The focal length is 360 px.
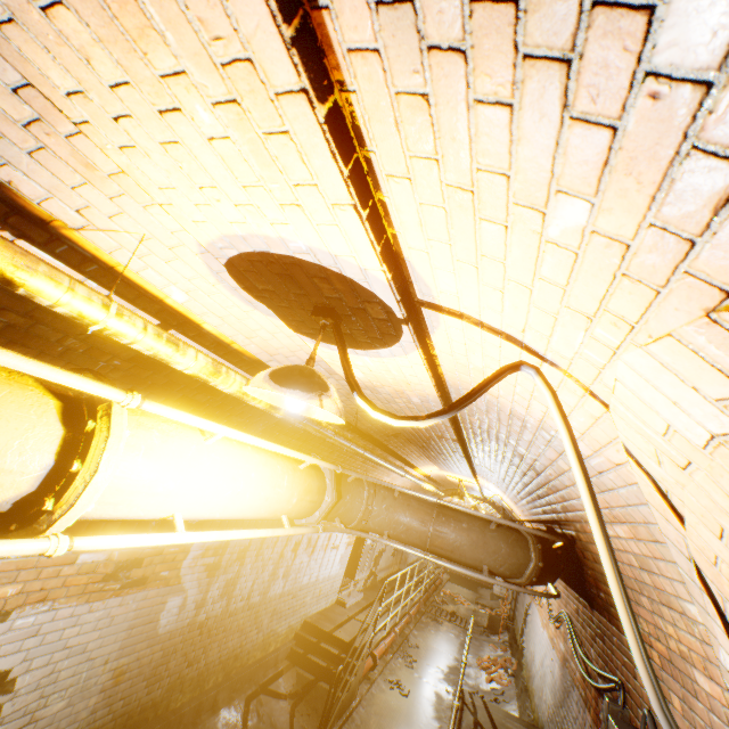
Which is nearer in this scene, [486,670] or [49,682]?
[49,682]

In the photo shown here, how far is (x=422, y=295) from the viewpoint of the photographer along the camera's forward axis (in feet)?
5.22

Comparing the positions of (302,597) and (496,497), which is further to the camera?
(496,497)

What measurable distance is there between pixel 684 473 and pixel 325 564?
27.4ft

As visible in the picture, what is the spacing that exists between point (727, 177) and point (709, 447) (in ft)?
2.17

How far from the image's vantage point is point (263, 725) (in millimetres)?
5426

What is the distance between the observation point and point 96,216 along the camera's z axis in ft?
5.14

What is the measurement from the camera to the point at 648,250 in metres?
0.71

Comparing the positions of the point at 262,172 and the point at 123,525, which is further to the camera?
the point at 123,525

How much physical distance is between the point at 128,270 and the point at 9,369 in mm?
912

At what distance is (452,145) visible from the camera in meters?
0.83

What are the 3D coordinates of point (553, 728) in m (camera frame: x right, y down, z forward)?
(2.88, 5.55, 5.56)

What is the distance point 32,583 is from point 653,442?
13.6ft

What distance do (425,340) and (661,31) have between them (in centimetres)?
157

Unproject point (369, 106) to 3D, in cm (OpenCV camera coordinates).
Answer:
(1, -60, 85)

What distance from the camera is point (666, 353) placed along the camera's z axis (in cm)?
80

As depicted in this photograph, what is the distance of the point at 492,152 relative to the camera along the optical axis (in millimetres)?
779

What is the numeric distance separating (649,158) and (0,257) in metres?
1.74

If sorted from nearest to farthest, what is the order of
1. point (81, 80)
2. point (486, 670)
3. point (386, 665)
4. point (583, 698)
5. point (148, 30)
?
1. point (148, 30)
2. point (81, 80)
3. point (583, 698)
4. point (386, 665)
5. point (486, 670)

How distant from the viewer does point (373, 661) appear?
26.1ft

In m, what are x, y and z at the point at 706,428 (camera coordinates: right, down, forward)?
(0.79, 0.15, 0.84)

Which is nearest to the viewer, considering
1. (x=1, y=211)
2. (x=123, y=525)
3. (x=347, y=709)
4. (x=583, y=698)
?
(x=1, y=211)

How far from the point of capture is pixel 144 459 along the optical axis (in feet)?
4.69
